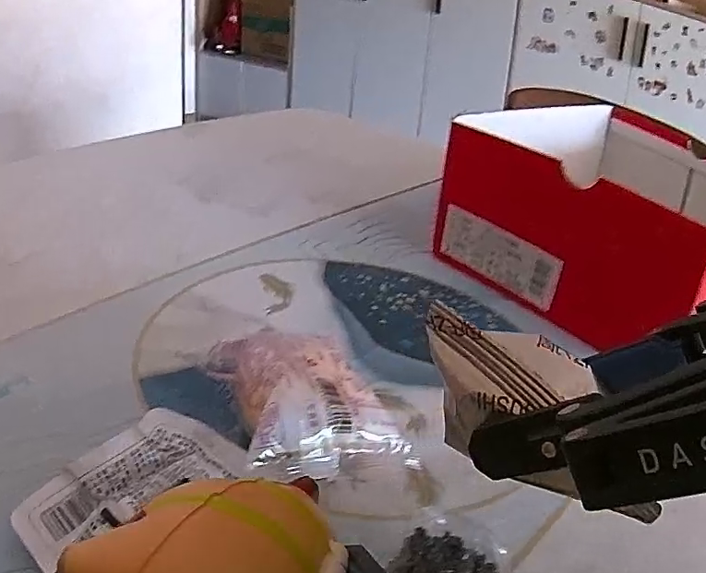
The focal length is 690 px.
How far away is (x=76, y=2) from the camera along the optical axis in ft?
4.025

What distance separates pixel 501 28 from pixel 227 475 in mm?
2237

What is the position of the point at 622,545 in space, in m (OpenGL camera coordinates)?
(0.131, -0.114, -0.290)

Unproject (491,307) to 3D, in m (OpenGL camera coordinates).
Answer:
(0.096, -0.013, -0.473)

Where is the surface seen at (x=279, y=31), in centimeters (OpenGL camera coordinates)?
(-27.8, 110.8, -284.6)

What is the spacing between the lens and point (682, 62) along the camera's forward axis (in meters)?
1.863

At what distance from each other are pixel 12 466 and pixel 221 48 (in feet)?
10.136

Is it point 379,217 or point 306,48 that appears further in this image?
point 306,48

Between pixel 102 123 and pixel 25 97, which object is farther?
pixel 102 123

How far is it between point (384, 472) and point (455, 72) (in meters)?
2.280

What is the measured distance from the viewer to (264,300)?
438 mm

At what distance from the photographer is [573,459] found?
6.16 inches

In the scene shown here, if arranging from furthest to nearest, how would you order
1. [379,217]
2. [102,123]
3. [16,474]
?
[102,123]
[379,217]
[16,474]

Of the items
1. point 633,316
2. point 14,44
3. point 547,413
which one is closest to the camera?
point 547,413

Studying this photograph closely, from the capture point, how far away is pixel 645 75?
6.412 ft

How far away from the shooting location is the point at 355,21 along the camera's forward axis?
2.574m

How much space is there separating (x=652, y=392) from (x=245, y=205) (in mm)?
459

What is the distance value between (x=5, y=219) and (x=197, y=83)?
2945 mm

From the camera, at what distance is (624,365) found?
9.16 inches

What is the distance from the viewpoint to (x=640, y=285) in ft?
1.338

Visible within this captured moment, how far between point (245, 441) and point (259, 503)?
0.657 ft

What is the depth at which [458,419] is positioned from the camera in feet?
0.752

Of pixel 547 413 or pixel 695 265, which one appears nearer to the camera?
pixel 547 413
